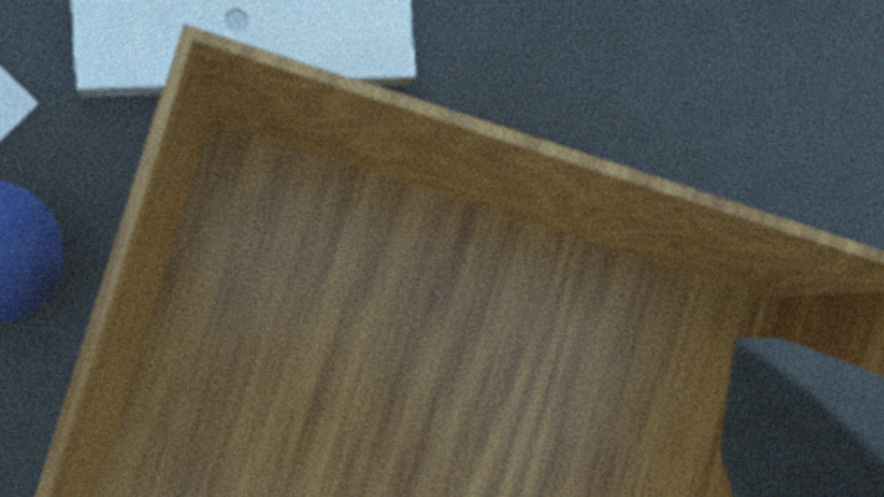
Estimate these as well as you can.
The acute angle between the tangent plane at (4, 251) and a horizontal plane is 24°.
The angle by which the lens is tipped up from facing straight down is 10°.
